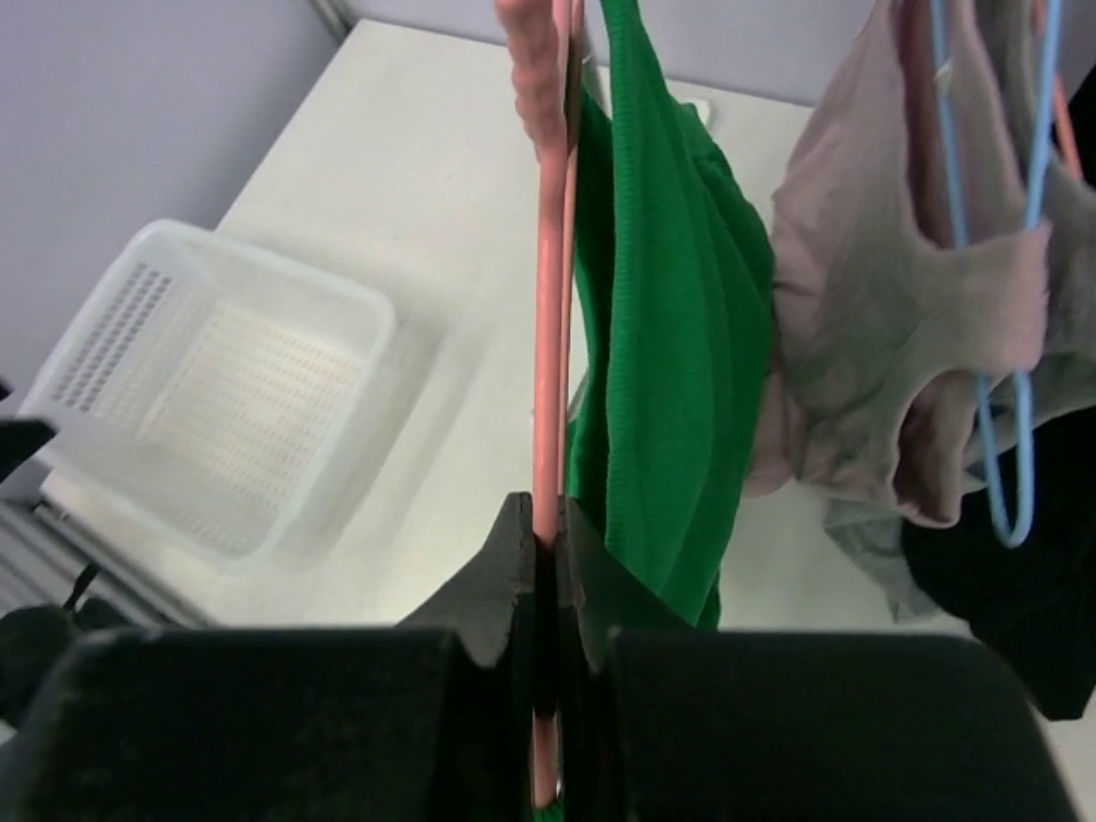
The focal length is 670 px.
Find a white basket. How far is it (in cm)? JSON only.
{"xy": [202, 386], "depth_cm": 73.0}
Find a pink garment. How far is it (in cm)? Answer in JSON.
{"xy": [893, 317], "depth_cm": 33.0}
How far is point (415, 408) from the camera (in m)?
0.66
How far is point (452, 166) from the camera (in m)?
0.75
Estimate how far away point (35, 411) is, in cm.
64.6
